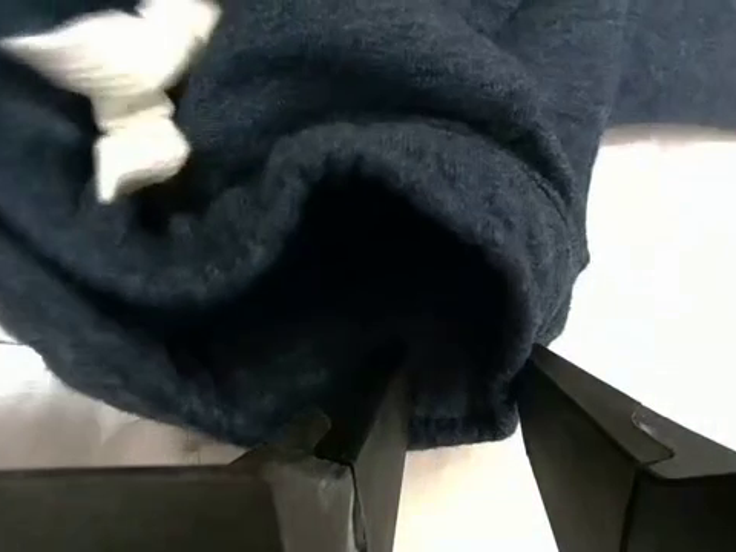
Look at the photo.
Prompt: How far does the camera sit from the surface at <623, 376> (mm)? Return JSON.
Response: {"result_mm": 142}

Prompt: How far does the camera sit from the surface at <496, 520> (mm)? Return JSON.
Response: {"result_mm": 125}

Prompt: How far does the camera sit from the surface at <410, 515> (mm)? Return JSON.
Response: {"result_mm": 119}

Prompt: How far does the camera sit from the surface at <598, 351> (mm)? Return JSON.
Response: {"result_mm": 140}

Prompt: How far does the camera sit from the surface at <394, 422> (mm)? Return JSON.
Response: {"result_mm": 84}

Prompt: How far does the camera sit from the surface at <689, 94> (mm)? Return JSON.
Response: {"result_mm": 155}

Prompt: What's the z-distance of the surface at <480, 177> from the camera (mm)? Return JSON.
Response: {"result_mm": 80}

